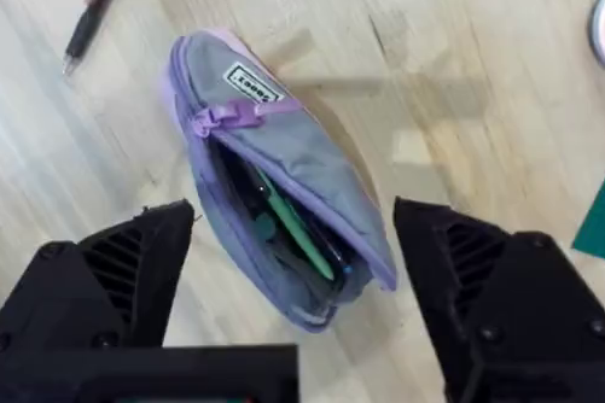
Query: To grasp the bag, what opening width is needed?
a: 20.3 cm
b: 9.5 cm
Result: b: 9.5 cm
